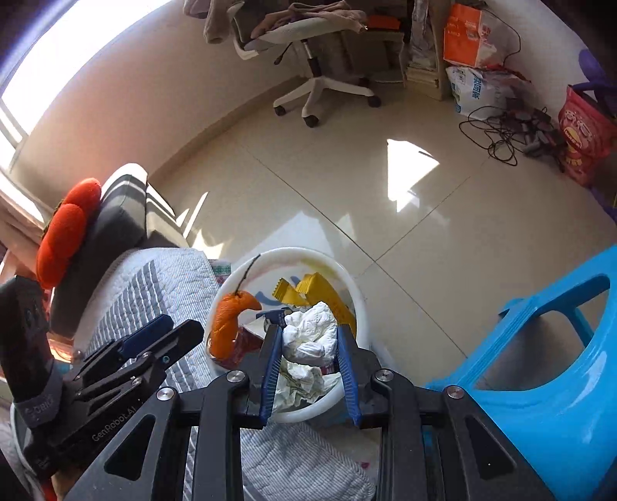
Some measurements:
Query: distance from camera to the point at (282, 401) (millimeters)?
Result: Roughly 196 millimeters from the viewpoint.
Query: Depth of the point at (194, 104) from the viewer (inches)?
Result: It's roughly 42.6 inches from the lens.
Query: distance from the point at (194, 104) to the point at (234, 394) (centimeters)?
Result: Around 163.2 centimeters, point to point.
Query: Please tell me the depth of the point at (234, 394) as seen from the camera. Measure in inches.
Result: Looks like 2.8 inches.
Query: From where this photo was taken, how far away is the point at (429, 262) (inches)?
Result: Depth: 20.5 inches.
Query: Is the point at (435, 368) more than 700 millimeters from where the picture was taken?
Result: no
